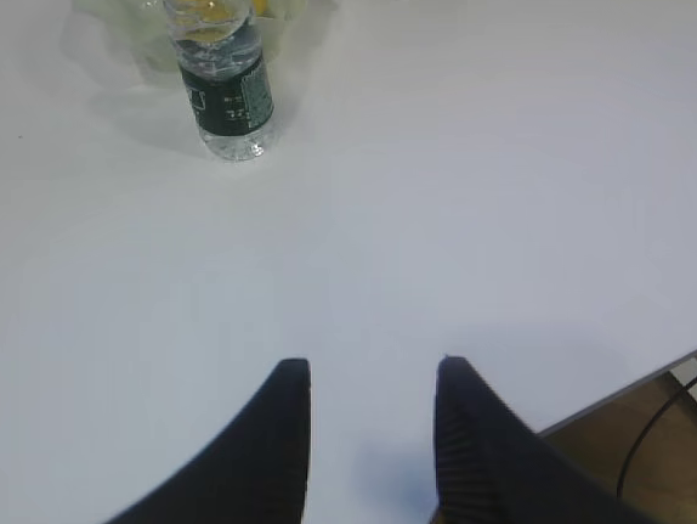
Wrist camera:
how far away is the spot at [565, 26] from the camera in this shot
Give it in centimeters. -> Approximately 55.5 centimeters.
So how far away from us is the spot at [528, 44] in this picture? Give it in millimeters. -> Roughly 541 millimeters.
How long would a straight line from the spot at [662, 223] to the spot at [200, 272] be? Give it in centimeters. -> The distance is about 32.0 centimeters.
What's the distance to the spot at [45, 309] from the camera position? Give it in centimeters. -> 39.2 centimeters, roughly.
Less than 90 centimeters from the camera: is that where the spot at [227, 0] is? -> yes
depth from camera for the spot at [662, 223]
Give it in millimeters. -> Estimated at 414 millimeters.
